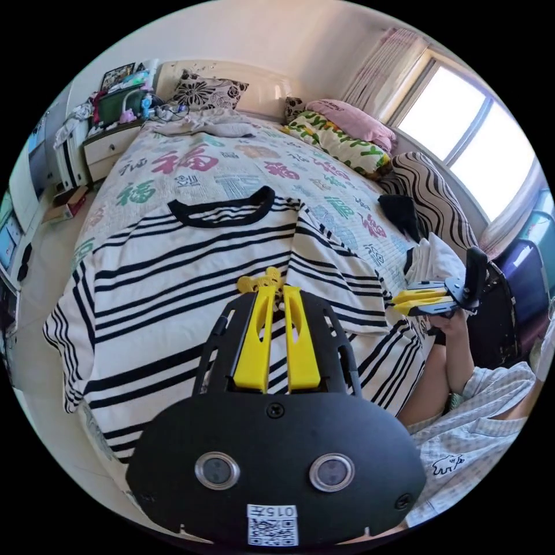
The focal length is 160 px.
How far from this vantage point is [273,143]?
2.392 feet

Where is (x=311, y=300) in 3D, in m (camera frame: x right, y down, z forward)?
(0.021, 0.011, 0.105)

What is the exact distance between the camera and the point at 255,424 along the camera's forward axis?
1.60 inches

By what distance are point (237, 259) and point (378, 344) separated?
1.065 feet

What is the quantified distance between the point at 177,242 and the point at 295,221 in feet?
0.85

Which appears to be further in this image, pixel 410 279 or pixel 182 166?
pixel 410 279

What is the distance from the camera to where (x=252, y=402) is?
0.05 metres

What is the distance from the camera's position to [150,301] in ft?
0.63

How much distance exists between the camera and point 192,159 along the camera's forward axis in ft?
1.27

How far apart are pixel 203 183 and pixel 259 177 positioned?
0.18 m

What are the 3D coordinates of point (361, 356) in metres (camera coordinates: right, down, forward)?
(0.149, 0.135, 0.259)

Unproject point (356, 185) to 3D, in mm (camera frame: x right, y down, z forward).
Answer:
(432, -547, 756)

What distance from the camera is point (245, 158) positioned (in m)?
0.50

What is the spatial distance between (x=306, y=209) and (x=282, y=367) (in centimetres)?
35.8

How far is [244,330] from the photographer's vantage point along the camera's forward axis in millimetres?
84

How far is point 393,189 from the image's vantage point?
41.22 inches

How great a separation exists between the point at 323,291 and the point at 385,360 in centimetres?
19.8

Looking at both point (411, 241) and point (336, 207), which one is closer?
point (336, 207)

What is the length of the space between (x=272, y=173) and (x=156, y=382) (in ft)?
2.03

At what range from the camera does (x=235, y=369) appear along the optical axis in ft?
0.21

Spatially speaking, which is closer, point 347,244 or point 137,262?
point 137,262

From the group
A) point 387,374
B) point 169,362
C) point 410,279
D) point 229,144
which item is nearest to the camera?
point 169,362

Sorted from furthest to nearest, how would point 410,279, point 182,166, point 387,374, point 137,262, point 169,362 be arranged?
1. point 410,279
2. point 182,166
3. point 387,374
4. point 137,262
5. point 169,362
